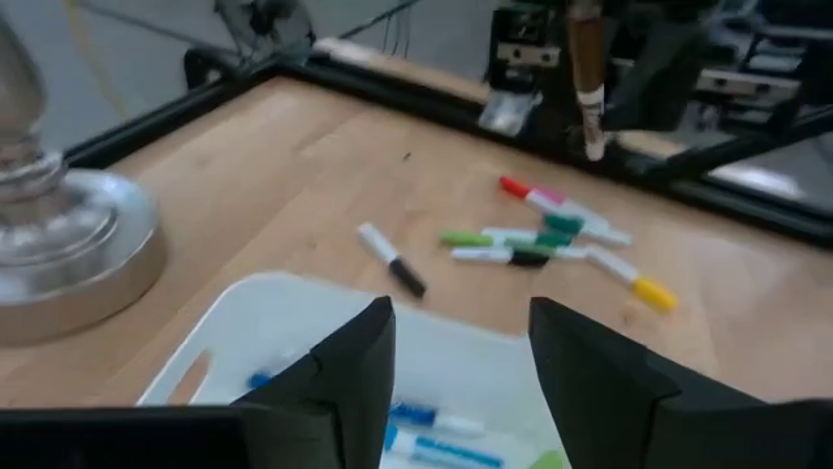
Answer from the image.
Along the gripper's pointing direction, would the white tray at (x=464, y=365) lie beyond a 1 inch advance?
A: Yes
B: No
A
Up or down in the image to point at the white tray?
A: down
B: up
A
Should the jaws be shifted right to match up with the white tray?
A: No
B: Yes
B
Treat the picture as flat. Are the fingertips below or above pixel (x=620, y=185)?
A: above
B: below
B
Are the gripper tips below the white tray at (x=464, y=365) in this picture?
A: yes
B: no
B
